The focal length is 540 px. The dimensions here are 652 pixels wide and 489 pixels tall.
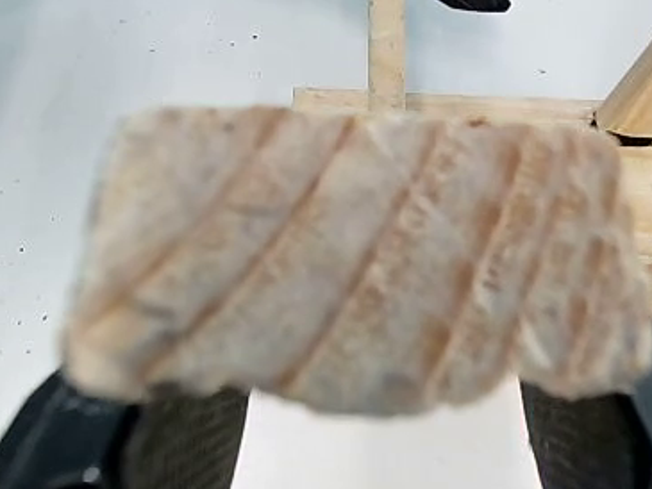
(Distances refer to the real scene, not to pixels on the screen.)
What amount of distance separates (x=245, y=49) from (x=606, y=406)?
323mm

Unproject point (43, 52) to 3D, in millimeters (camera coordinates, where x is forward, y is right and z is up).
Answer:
(341, -171, 117)

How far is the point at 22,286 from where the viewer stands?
0.942ft

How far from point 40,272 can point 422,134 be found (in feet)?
0.911

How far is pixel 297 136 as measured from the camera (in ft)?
0.200

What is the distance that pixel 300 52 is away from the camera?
0.338 metres

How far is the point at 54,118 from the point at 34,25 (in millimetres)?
74

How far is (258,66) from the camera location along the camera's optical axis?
33.5 centimetres

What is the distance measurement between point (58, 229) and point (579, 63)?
1.059 feet

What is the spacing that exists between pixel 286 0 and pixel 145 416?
0.342 metres

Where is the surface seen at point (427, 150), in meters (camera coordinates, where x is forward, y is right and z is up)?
(0.060, 0.011, 0.011)

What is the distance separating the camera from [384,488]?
0.245 meters

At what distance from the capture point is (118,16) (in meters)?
0.351

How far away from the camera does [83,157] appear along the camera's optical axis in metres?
0.314

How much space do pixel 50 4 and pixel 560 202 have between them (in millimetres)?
387

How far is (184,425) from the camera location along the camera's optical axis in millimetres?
72

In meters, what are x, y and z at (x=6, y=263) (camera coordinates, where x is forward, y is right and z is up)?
(0.292, -0.161, -0.009)

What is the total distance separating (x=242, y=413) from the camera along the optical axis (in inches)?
3.59
